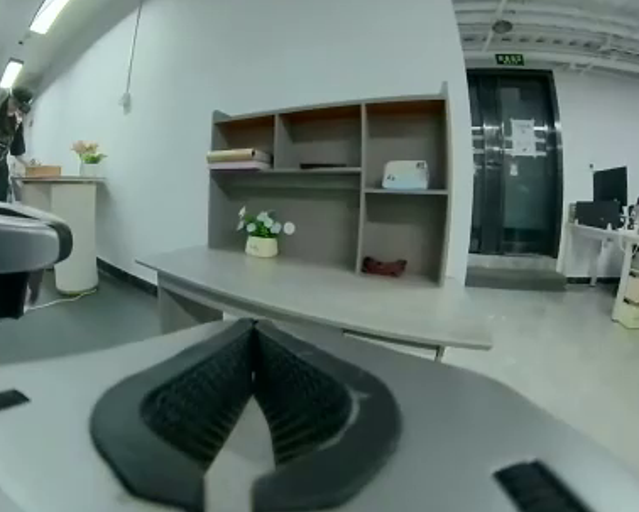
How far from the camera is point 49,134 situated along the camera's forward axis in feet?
5.88

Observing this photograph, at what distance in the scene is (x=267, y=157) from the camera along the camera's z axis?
3.092 feet

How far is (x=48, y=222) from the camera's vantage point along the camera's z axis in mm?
93

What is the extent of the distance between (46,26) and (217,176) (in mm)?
2598

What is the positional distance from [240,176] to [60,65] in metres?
3.55

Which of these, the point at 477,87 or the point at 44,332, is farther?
the point at 477,87

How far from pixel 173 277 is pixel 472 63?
4030mm

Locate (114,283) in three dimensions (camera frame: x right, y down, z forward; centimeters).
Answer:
(-146.0, 26.7, 149.6)

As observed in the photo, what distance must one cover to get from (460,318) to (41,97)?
5183 millimetres

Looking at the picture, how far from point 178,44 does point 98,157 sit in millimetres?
988

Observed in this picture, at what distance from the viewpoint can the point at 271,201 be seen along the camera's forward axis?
40.93 inches

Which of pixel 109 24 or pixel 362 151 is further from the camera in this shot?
pixel 109 24

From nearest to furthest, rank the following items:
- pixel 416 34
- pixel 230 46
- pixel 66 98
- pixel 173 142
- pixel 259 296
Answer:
1. pixel 259 296
2. pixel 416 34
3. pixel 230 46
4. pixel 173 142
5. pixel 66 98

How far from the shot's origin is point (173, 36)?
1.02 m

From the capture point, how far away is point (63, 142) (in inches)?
65.35

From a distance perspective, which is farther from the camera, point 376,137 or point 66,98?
point 66,98

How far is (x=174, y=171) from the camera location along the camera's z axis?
119.9 cm

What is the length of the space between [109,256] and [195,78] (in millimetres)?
1510

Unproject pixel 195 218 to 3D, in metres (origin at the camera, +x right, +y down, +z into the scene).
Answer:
(-0.643, -0.180, 1.210)

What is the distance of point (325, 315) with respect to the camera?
0.58 meters

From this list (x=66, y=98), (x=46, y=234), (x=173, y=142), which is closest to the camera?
(x=46, y=234)

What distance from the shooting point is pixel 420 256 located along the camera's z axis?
0.91m

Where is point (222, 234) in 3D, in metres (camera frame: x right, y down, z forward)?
(-0.435, -0.091, 1.091)
